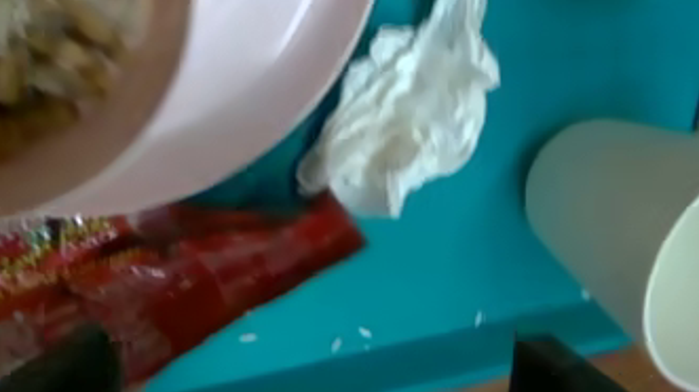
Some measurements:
The white tissue seen at <410, 96>: still ahead of the fingertips after they advance 60 millimeters in the direction they face? Answer yes or no. Yes.
Does the red wrapper seen at <147, 287> appear on the left or right relative to the tool tip? Tell me briefly. Left, that's it.
Still short of the red wrapper seen at <147, 287> after the jaws advance 57 millimeters straight ahead? Answer yes or no. Yes.
so is the white tissue seen at <410, 96> left of the tool tip or what
Answer yes or no. No.
